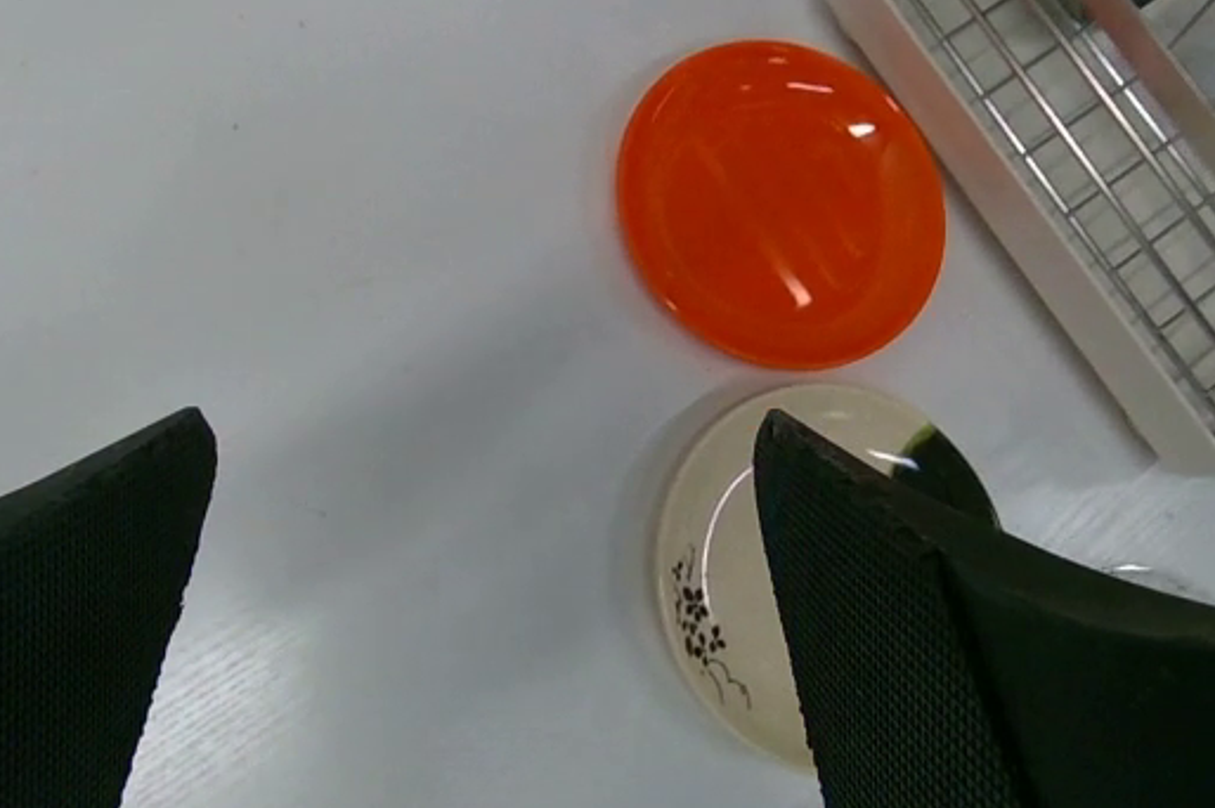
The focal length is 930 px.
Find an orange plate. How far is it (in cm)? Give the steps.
Pixel: (781, 183)
Opposite edges: (659, 82), (905, 328)
Apparent size = √((905 − 659)² + (328 − 82)²) = 348 px
Physical size ≈ 15.1 cm
Distance = focal length × physical size / apparent size = 930 × 15.1 / 348 = 40.4 cm
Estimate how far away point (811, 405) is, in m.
0.39
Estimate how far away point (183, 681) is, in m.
0.33
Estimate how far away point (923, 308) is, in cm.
41.7
